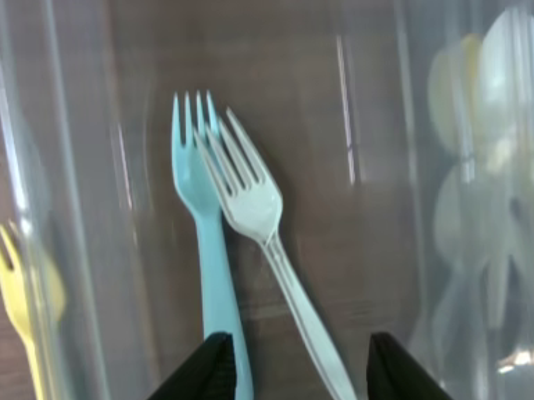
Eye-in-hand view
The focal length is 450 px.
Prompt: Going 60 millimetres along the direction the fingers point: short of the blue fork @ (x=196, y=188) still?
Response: Yep

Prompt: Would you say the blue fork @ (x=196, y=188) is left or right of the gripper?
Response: Left

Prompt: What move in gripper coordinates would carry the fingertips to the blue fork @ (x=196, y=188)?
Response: 52 millimetres to the left, 20 millimetres down, 124 millimetres forward

